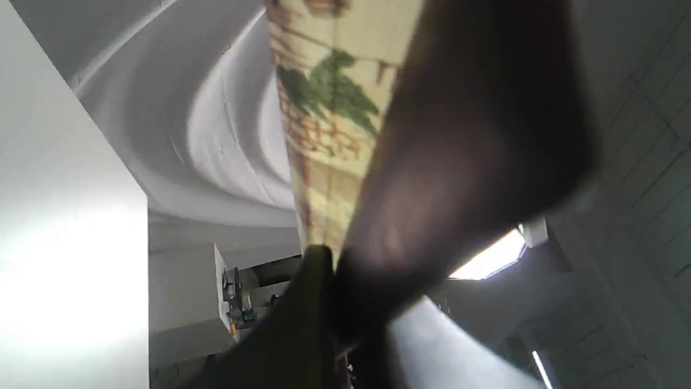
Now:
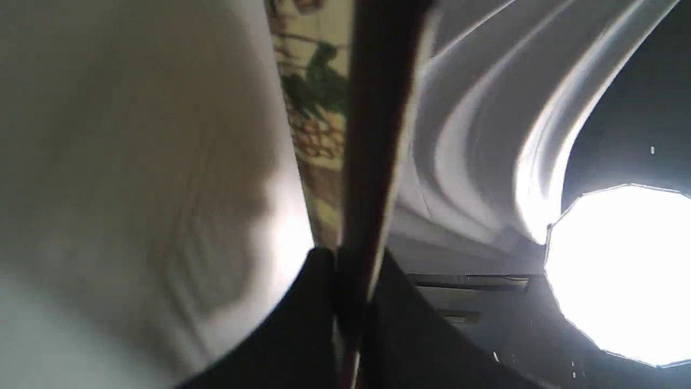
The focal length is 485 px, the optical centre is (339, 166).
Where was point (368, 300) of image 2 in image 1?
on the gripper
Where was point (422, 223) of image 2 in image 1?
[270, 212]
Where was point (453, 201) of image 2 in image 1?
[291, 183]
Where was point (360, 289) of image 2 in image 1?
on the gripper
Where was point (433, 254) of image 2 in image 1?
[288, 239]
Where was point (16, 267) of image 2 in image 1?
out of view
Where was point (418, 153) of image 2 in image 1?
[245, 145]
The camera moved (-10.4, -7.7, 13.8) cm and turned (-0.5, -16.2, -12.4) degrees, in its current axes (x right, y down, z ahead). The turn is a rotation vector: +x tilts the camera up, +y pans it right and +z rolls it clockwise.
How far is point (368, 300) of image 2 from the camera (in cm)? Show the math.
Match in image 1: it moves with the camera, so can't triangulate
Depth by eye ≈ 9.1 cm
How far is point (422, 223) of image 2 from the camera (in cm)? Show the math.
Match in image 1: (270, 212)
Lens distortion: small
Without the rotation = (270, 212) rotated by (0.5, 16.2, 12.4) degrees = (399, 207)
Parallax in x = 399 - 422 = -23 px
Pixels from centre = 399 - 339 = 60 px
Depth = (focal length * move right - pixels from centre * move ahead) / parallax = (485 * (-10.4) - 60 * 13.8) / (-23) = (-5044 - 828) / (-23) = -5872 / (-23) = 255.3 cm
